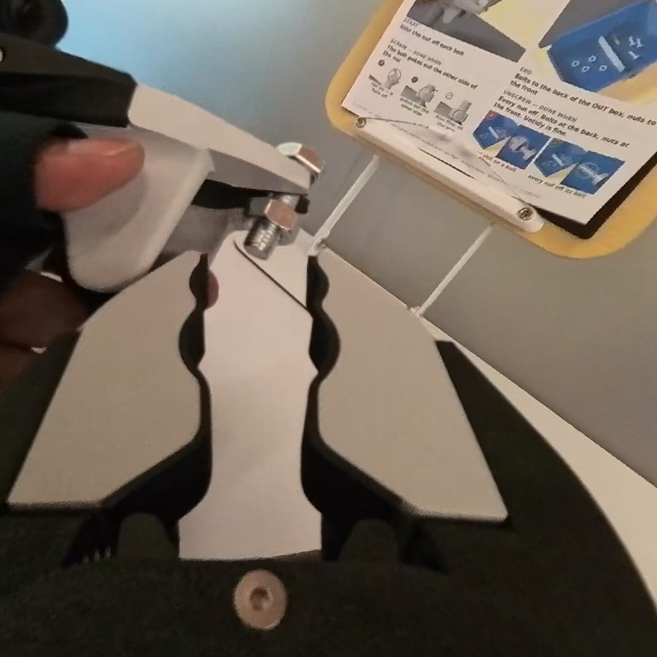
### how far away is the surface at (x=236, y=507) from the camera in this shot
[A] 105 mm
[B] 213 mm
B

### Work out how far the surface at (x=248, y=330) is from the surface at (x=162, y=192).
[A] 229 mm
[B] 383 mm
A

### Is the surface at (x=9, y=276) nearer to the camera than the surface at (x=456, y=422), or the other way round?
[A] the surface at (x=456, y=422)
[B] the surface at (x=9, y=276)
A

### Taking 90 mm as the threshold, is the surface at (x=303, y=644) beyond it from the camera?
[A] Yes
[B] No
B

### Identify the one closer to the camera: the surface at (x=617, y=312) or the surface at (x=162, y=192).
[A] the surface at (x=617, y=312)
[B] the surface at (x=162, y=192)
B

